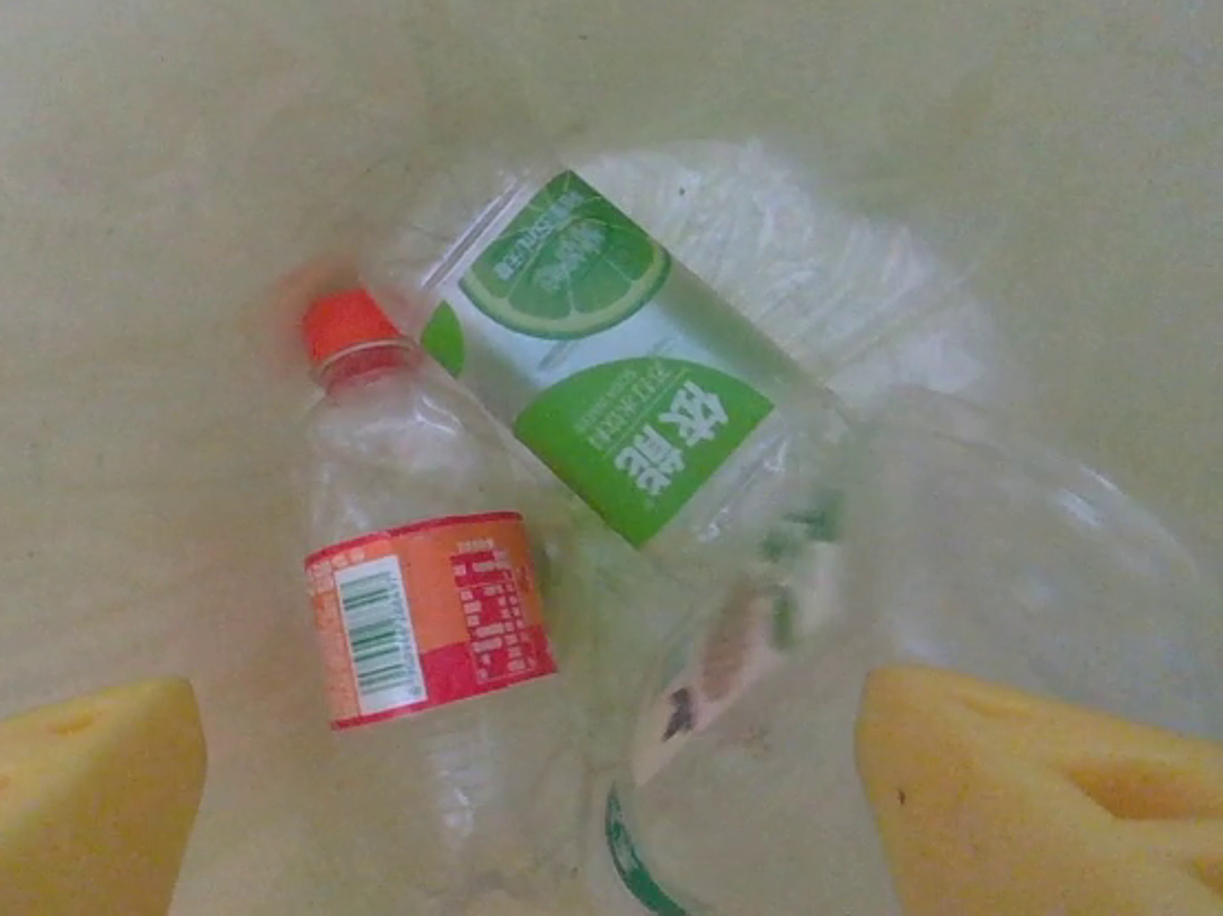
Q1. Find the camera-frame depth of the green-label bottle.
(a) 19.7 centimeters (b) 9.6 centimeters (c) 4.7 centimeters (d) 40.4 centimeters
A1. (a)

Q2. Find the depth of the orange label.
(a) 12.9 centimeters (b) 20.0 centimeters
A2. (b)

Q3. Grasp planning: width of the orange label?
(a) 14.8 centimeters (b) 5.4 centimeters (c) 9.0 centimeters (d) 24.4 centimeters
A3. (b)

